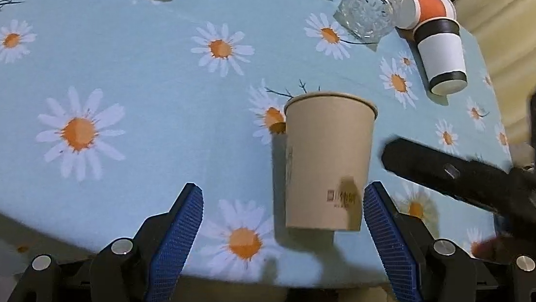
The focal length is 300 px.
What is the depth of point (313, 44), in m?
0.30
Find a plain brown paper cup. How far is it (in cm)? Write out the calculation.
Location: (329, 162)
Opposite edges: (328, 229), (331, 92)
Apparent size = sqrt((331 - 328)**2 + (229 - 92)**2) = 137 px
Real size ~ 8.7 cm
Depth = focal length * real size / apparent size = 300 * 8.7 / 137 = 19.1 cm
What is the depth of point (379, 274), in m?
0.23
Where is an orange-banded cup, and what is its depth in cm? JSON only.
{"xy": [427, 8], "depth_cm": 37.4}
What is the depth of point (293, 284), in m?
0.19
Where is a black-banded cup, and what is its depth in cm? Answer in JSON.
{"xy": [442, 55], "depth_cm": 35.5}
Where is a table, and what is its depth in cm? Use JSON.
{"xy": [129, 79], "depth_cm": 19.8}
